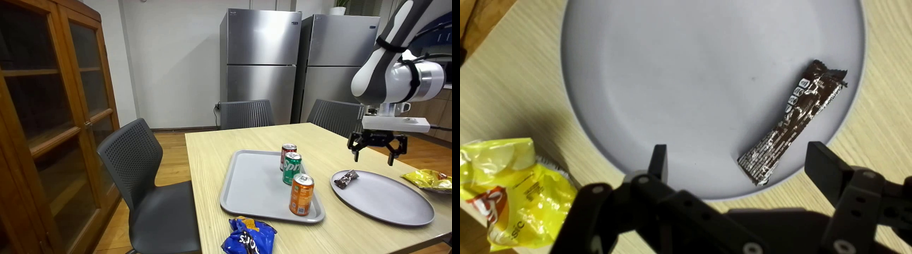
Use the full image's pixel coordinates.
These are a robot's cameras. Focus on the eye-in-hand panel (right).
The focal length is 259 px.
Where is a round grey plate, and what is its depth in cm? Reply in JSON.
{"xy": [679, 87], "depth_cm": 25.0}
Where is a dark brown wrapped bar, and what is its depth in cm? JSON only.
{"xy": [795, 120], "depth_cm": 24.0}
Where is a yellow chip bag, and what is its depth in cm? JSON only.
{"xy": [530, 190], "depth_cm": 26.2}
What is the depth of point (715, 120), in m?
0.257
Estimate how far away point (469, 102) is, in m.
0.281
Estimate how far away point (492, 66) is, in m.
0.264
